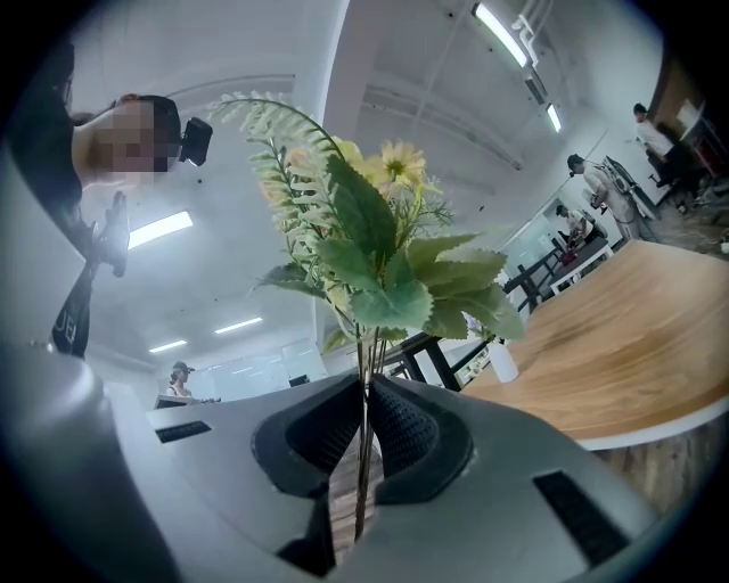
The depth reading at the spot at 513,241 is 4.62 meters.
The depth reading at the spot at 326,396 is 0.08 meters.
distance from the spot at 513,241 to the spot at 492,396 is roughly 6.56 meters
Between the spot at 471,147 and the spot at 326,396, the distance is 4.25 meters.
